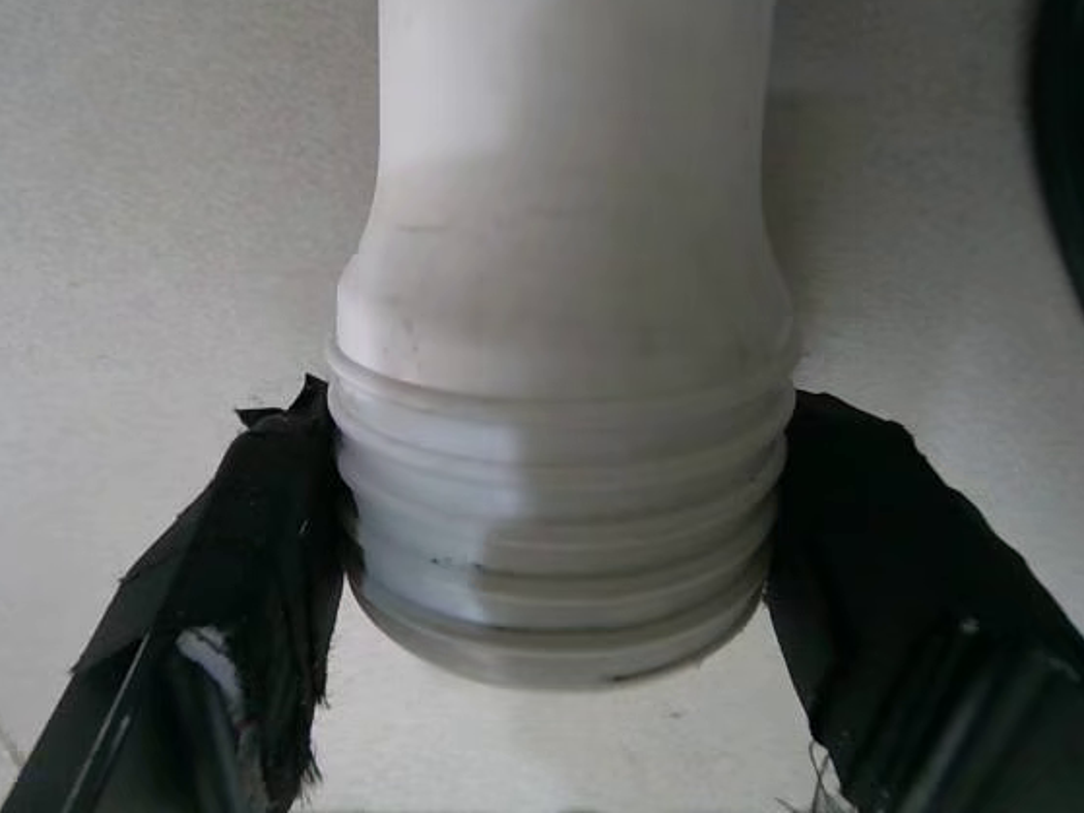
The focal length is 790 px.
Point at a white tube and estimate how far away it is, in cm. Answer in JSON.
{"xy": [563, 352], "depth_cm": 6.4}
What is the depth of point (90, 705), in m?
0.059
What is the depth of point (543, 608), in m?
0.068
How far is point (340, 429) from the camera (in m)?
0.076
